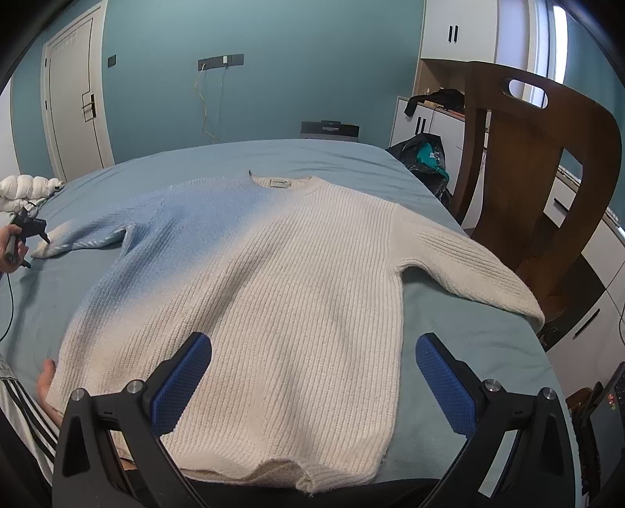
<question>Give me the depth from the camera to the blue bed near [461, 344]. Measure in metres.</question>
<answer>0.284 metres</answer>
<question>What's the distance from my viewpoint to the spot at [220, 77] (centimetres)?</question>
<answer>125.4 centimetres</answer>
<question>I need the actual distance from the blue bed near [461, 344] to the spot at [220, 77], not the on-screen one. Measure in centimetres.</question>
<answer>200.1 centimetres</answer>
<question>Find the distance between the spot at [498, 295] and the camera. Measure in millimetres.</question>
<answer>342 millimetres</answer>
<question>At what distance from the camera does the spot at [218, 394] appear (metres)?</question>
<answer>0.216 metres</answer>
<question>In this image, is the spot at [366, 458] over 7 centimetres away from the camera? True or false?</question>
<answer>true</answer>
